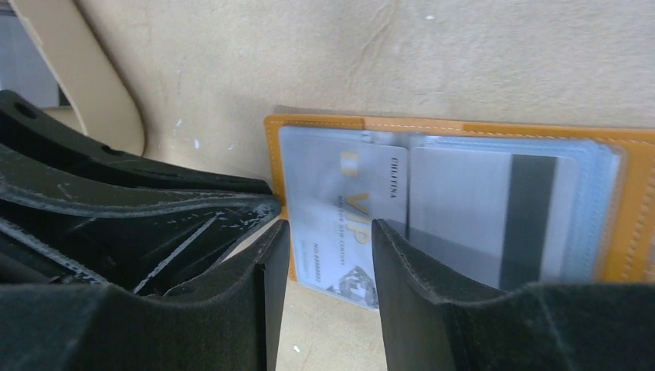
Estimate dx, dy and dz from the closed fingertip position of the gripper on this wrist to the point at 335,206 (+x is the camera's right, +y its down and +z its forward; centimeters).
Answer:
(0.2, -0.8, 1.3)

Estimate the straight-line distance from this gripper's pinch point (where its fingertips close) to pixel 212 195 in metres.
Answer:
0.057

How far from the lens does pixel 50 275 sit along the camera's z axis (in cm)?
12.0

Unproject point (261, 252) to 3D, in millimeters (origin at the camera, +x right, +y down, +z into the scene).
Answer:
(-22, 19, 103)

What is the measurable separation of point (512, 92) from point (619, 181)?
0.042 meters

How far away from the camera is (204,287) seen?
0.244 feet

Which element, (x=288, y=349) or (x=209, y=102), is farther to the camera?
(x=288, y=349)

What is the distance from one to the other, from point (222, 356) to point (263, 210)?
4.54 inches

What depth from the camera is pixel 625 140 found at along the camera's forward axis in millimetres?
99

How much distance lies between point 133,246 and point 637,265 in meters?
0.190

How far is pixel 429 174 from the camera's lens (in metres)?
0.131

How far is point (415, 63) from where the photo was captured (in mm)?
128

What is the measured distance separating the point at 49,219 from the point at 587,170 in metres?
0.182

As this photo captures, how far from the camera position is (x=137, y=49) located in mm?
237

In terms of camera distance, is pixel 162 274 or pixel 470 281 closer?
pixel 470 281

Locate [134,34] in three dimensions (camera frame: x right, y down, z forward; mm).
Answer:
(-139, -110, 232)

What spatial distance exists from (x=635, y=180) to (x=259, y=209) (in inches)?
5.90

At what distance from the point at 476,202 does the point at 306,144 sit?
81mm

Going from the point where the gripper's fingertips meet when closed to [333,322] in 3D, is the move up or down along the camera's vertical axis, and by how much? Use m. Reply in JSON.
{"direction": "down", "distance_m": 0.067}

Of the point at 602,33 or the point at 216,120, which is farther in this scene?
the point at 216,120

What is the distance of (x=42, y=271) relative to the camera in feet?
0.386

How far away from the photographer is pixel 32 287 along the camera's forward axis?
0.114 feet

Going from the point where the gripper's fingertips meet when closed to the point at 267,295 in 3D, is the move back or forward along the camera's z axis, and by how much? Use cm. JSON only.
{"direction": "back", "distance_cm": 5.2}

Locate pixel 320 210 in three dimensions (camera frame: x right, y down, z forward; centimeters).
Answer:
(-0.7, 1.0, 16.9)

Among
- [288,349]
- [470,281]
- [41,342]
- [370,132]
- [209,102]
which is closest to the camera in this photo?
[41,342]

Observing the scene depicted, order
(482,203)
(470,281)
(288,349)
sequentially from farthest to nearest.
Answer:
(288,349) → (482,203) → (470,281)

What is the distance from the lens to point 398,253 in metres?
0.101
